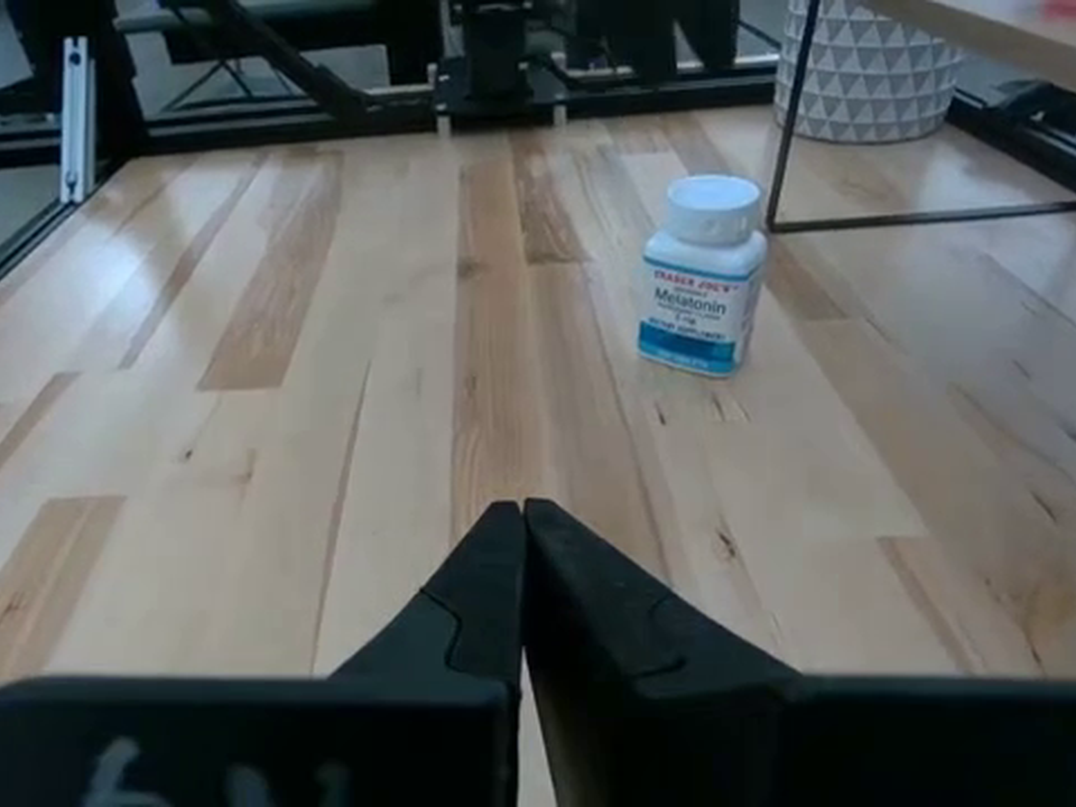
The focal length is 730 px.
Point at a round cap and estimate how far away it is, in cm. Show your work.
Pixel: (716, 200)
Edges: (669, 209), (758, 209)
Size in pixels = 758 - 669 = 89 px
True size ≈ 3.6 cm
Distance = focal length × true size / size in pixels = 730 × 3.6 / 89 = 29.5 cm
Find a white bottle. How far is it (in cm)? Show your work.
Pixel: (700, 283)
Edges: (684, 368), (720, 176)
Size in pixels = √((720 - 684)² + (368 - 176)²) = 195 px
True size ≈ 8.8 cm
Distance = focal length × true size / size in pixels = 730 × 8.8 / 195 = 32.9 cm
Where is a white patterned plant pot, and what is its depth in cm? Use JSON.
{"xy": [879, 86], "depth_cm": 54.0}
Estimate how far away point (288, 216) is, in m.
0.549
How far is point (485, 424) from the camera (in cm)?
33.2
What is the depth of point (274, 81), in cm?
79.0
